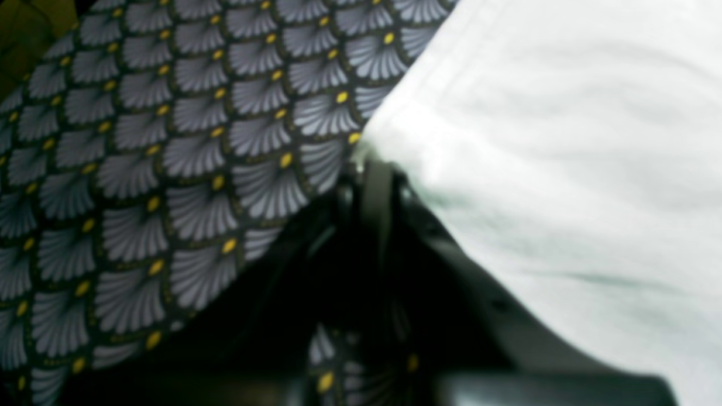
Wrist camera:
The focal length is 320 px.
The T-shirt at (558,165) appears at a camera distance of 105 mm.
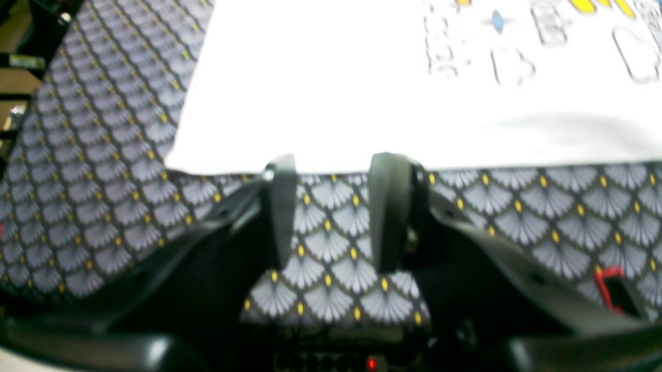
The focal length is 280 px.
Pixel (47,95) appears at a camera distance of 311 mm.
